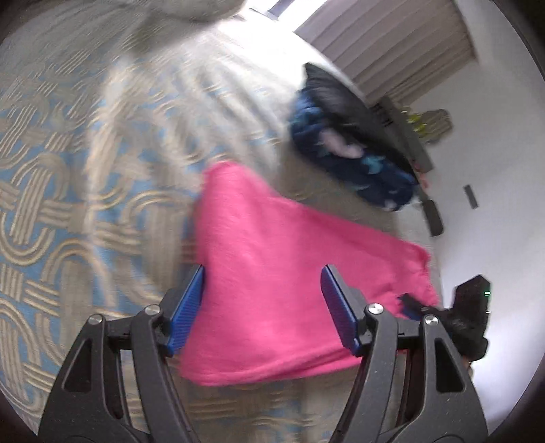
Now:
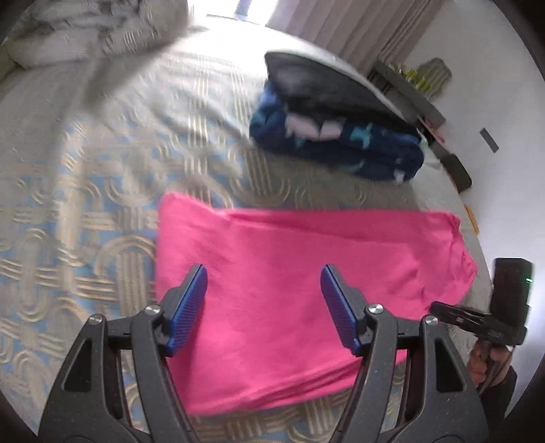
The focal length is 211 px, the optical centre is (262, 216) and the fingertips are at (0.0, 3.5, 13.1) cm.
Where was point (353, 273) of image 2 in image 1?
[350, 274]
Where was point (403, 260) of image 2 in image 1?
[385, 273]
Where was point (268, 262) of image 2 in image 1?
[295, 247]
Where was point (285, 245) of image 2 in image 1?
[307, 234]
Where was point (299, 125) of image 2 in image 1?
[331, 139]
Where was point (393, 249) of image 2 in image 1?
[379, 262]
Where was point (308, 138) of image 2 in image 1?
[333, 151]
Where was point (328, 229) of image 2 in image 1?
[337, 232]
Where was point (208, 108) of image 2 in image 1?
[251, 97]
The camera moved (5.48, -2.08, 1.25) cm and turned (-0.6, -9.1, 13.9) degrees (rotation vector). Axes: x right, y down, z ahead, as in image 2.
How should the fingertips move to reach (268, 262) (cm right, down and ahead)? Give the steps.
Same point in image 1: (295, 247)
Lens distortion: small
Corrected for the turn = (295, 247) rotated by (0.6, 9.1, -13.9) degrees = (337, 233)
Disparity in x = 337 - 268 = 69 px
Pixels from centre = 337 - 262 = 75 px
Depth = (focal length × move right - pixels from centre × move ahead) / disparity = (211 × 5.48 - 75 × 1.25) / 69 = (1156.28 - 93.75) / 69 = 1062.53 / 69 = 15.4 cm
Right of the camera = (x - centre x) × depth / focal length = (268 - 262) × 15.4 / 211 = 0.4 cm
Down from the camera = (y - centre y) × depth / focal length = (262 - 216) × 15.4 / 211 = 3.4 cm
Offset = (right, down, depth) - fingertips = (0.4, 3.4, 15.4) - (0.0, 3.5, 13.1) = (0.4, -0.1, 2.3) cm
Would closing now pinch that exact spot? no
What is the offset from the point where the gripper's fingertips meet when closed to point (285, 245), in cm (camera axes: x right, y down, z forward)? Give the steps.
Same point in image 1: (307, 234)
Lens distortion: small
Corrected for the turn = (307, 234) rotated by (0.6, 9.1, -13.9) degrees = (346, 217)
Disparity in x = 346 - 285 = 61 px
Pixels from centre = 346 - 262 = 84 px
Depth = (focal length × move right - pixels from centre × move ahead) / disparity = (211 × 5.48 - 84 × 1.25) / 61 = (1156.28 - 105) / 61 = 1051.28 / 61 = 17.2 cm
Right of the camera = (x - centre x) × depth / focal length = (285 - 262) × 17.2 / 211 = 1.9 cm
Down from the camera = (y - centre y) × depth / focal length = (245 - 216) × 17.2 / 211 = 2.4 cm
Offset = (right, down, depth) - fingertips = (1.9, 2.4, 17.2) - (0.0, 3.5, 13.1) = (1.9, -1.1, 4.1) cm
Would closing now pinch that exact spot? no
